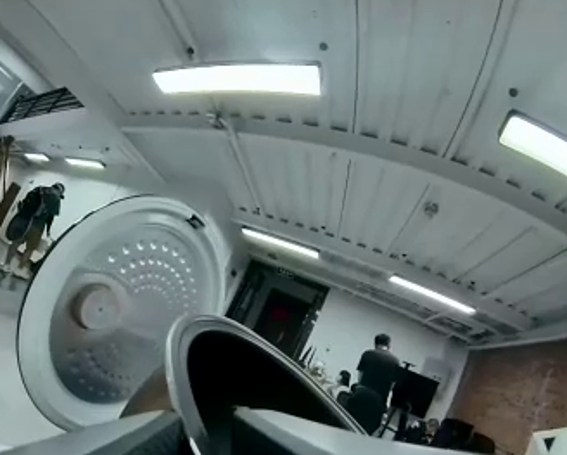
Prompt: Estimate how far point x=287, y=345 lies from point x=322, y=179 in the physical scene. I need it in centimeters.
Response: approx 339.0 centimeters

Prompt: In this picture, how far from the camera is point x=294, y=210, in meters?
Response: Maybe 3.737 meters.

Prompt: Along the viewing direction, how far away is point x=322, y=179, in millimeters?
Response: Its depth is about 2916 millimeters.

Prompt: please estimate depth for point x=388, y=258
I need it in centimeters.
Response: Somewhere near 375.5 centimeters.

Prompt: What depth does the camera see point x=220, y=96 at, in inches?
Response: I'd estimate 89.9 inches.

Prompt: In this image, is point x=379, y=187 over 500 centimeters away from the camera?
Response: No

